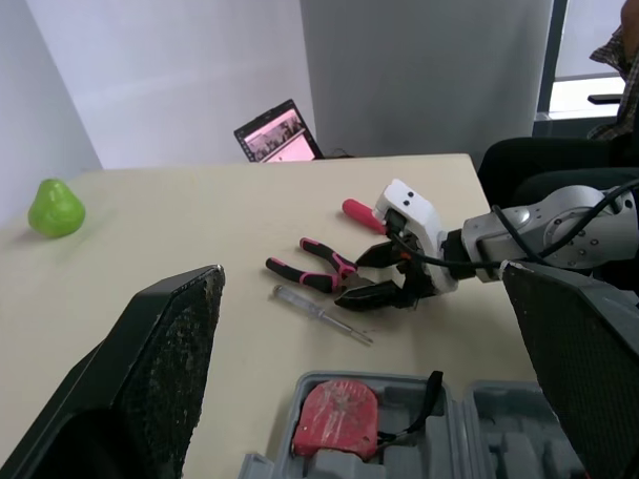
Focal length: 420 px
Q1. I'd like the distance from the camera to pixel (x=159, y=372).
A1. 67 millimeters

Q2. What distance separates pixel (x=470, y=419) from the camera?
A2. 274 millimeters

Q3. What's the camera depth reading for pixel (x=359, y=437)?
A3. 276 millimeters

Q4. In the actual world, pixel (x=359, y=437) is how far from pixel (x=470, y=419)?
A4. 75 millimeters

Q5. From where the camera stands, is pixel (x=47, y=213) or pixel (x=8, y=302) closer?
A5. Pixel (x=8, y=302)

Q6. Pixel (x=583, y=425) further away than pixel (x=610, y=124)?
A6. No

